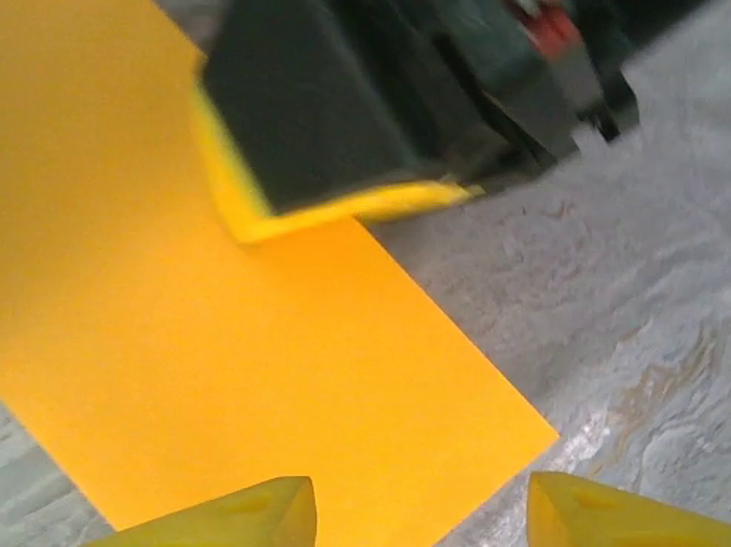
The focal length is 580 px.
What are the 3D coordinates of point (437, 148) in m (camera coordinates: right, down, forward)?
(0.013, -0.023, 0.107)

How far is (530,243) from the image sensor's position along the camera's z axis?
0.19 metres

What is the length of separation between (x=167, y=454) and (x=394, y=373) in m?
0.06

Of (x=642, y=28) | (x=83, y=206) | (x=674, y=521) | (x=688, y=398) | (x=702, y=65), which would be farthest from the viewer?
(x=702, y=65)

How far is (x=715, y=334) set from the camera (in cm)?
19.1

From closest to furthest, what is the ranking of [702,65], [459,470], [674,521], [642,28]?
[674,521] → [642,28] → [459,470] → [702,65]

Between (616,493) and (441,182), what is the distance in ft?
0.22

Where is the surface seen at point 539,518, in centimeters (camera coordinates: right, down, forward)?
(2.6, 3.7, 8.4)

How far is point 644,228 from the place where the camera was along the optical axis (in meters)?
0.20

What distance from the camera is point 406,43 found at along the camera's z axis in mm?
110

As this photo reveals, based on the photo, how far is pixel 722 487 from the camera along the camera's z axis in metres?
0.18

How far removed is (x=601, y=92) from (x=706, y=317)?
4.92 inches

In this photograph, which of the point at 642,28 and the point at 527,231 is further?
the point at 527,231

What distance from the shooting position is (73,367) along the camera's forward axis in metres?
0.15

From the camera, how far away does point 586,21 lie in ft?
0.29

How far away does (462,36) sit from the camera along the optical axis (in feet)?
0.27

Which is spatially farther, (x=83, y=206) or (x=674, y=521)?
(x=83, y=206)

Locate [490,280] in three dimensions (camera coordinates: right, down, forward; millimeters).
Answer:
(40, 2, 183)

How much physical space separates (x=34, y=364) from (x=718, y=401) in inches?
8.16

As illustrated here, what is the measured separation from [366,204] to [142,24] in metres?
0.10

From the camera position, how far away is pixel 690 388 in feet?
0.61

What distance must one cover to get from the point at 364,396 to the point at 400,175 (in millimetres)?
63

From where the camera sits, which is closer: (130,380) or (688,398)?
(130,380)
